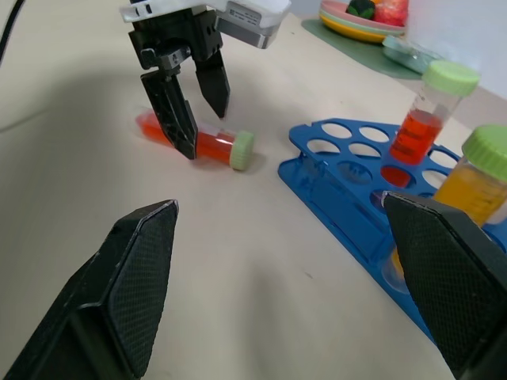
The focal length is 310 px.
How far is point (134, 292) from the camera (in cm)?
6.6
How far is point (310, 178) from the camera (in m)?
0.266
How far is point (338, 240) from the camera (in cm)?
24.2
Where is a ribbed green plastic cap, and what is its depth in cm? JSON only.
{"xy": [453, 78], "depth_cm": 21.4}
